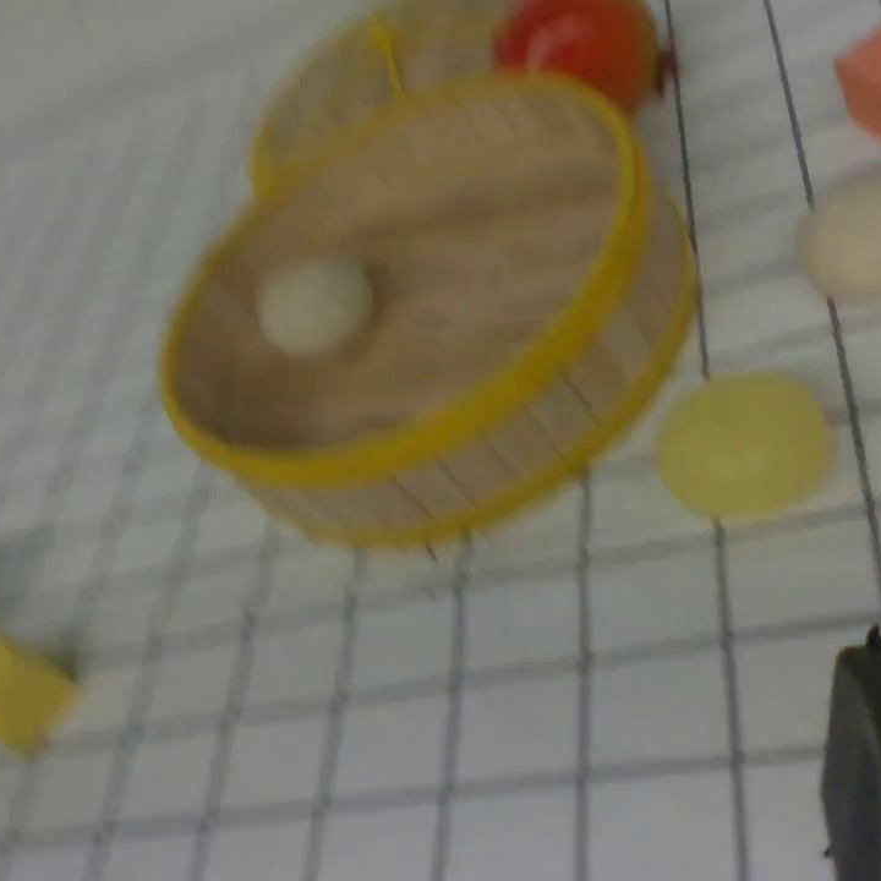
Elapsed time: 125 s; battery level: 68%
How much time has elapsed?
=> 125 seconds
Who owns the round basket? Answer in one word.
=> Unknown
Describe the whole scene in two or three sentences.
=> A round woven-looking basket with yellow rims sits on a white cloth or surface marked with dark grid lines, with a pale round item inside it. Behind it are what looks like its lid and a shiny red round object, while a yellow rounded item, a pale rounded item and a reddish piece are to the right. Another yellow object is at the left edge, a dark part shows at the right edge, and the image is dim and blurry.
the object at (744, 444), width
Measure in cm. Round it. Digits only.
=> 6
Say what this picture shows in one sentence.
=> A blurry view of a round, yellow-rimmed steamer basket holding a pale round item, on a white surface with a dark grid, with several colorful objects around it.
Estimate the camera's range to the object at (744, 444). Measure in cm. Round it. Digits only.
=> 35
